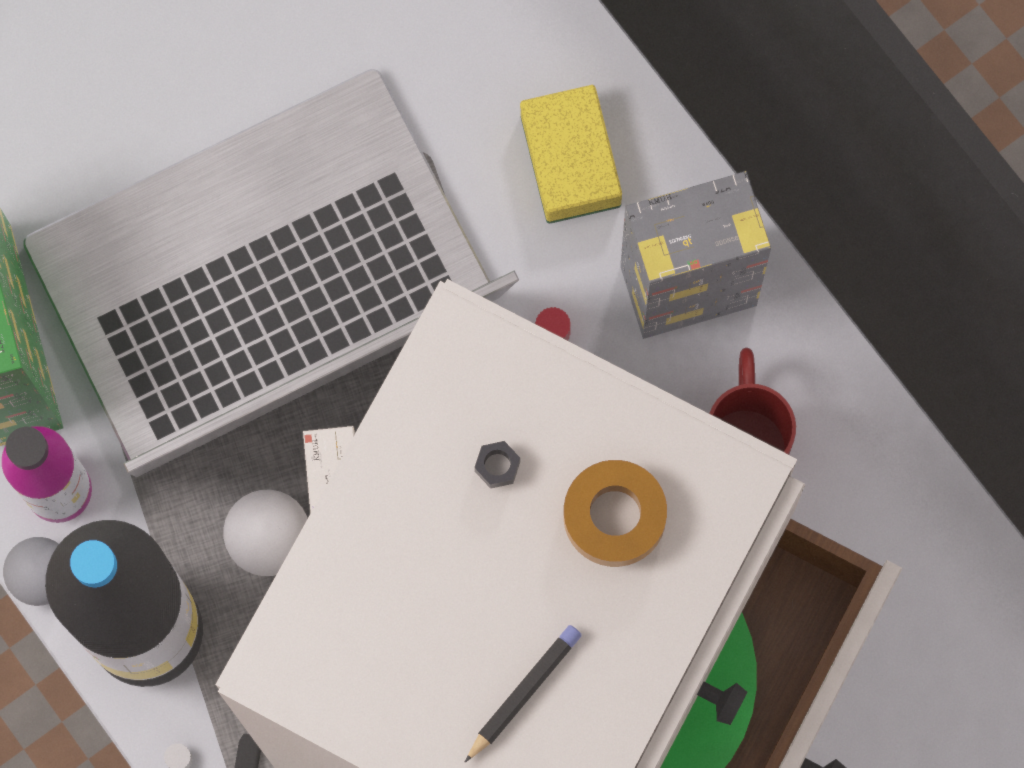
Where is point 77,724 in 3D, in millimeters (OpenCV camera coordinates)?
(-458, 359, 3451)

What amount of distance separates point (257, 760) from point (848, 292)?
823 mm

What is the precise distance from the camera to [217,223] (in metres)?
2.60

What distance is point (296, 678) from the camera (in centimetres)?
204.1

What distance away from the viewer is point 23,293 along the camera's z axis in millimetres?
2555

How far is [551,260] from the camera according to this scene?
2604mm

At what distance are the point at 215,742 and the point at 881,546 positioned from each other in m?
0.54

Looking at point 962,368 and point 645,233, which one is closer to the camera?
point 645,233

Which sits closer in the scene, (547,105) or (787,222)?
(547,105)

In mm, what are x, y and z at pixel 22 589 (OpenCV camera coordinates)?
(-375, 157, 2503)

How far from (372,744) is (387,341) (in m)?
0.43

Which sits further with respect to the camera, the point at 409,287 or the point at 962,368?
the point at 962,368

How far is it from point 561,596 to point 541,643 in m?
0.03

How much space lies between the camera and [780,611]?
223.7cm

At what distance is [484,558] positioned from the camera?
6.747 feet

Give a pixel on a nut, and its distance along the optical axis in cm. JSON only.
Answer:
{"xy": [491, 451], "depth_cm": 205.9}

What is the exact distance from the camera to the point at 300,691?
6.689ft

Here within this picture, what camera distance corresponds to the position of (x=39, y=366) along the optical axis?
251.6cm
